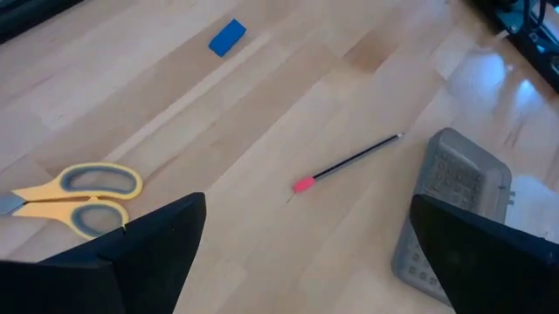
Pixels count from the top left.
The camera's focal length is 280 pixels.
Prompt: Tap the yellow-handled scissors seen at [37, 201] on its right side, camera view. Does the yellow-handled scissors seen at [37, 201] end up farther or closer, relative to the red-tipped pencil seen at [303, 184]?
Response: Farther

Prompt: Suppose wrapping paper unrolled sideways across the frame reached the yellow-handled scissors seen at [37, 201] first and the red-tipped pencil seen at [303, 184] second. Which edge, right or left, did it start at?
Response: Left

